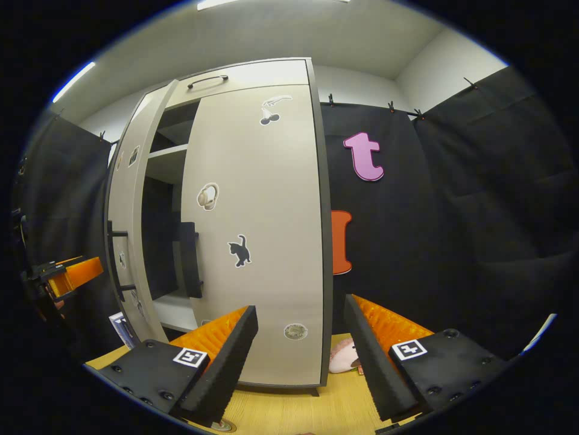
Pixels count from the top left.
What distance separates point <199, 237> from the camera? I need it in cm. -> 31.0 centimeters
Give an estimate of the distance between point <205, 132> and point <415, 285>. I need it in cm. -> 93.9 centimeters
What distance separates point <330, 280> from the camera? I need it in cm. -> 30.0 centimeters
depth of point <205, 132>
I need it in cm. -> 32.6 centimeters
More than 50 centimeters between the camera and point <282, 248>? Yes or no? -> no
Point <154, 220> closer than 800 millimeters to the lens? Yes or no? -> yes
